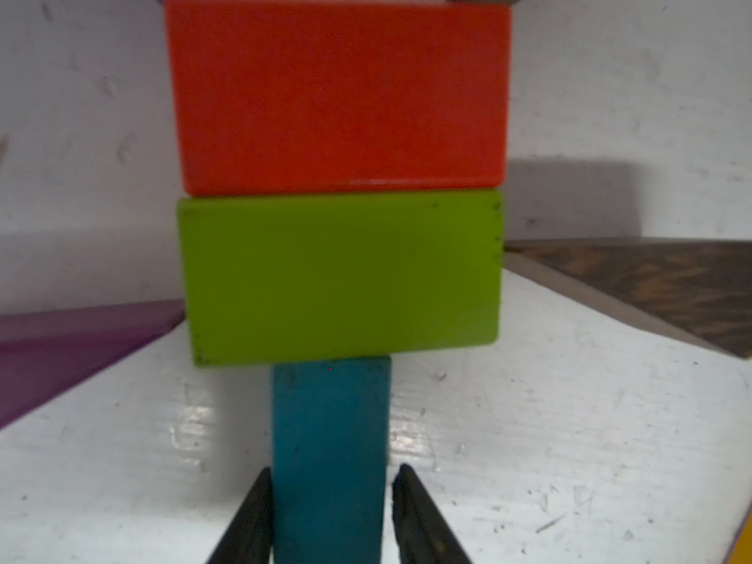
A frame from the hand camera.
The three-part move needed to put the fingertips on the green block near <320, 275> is 0 cm left, 6 cm up and 1 cm back.
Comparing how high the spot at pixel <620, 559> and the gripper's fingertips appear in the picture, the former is lower.
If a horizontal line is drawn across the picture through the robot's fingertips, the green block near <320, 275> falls above it.
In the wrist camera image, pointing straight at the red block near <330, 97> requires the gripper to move up.
